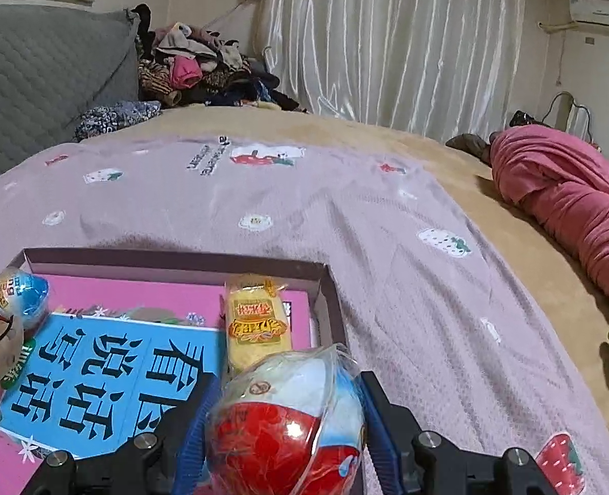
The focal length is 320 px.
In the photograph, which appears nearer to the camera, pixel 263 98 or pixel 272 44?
pixel 263 98

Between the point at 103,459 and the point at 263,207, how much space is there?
334mm

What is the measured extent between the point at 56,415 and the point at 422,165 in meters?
0.867

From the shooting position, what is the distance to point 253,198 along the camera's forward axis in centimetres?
39.4

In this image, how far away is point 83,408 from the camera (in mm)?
140

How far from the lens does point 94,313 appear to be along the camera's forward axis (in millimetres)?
208

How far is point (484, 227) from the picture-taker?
1.565 feet

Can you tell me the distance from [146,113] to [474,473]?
1314 mm

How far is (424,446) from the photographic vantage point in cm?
6.3

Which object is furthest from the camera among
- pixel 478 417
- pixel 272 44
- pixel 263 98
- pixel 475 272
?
pixel 272 44

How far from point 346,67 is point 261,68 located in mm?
599

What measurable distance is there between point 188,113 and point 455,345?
4.005 ft

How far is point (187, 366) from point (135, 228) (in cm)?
18.5

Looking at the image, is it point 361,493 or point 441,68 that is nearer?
point 361,493

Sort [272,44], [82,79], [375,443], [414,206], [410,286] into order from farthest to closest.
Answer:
[272,44]
[82,79]
[414,206]
[410,286]
[375,443]

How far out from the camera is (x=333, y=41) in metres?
1.912

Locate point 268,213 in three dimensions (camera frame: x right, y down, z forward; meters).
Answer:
(-0.040, -0.039, 0.361)

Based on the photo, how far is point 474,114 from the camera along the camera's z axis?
2317 millimetres

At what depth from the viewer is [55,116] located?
71.6cm

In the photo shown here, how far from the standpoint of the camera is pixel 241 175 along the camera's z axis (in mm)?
467

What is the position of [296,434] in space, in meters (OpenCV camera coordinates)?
(-0.002, 0.047, 0.069)

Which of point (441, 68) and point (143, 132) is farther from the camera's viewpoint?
point (441, 68)

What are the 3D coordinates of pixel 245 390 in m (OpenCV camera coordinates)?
(-0.017, 0.041, 0.082)
